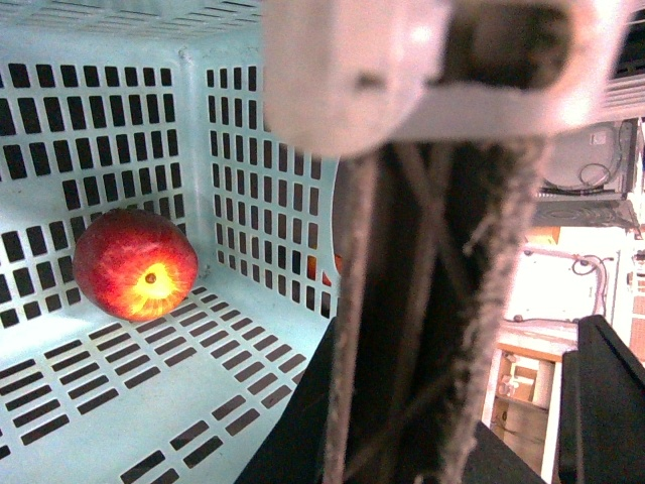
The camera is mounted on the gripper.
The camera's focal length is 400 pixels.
Question: How far does the camera sit from the spot at (x=623, y=418)? [inches] Leave out the unit.
Answer: 2.9

Question: How far is the spot at (x=621, y=413) from the spot at (x=624, y=398)? [inches] Leave out the unit.
Answer: 0.1

Question: Compute the depth of the spot at (x=571, y=363) in camera coordinates. [inches] Leave out the unit.
Answer: 3.4

Question: I'd like the distance from the camera to the spot at (x=628, y=398). [inches] Leave out the unit.
Answer: 2.9

Question: What depth would a depth sensor at the camera report for the spot at (x=621, y=413)? [inches] Leave out the unit.
Answer: 3.0

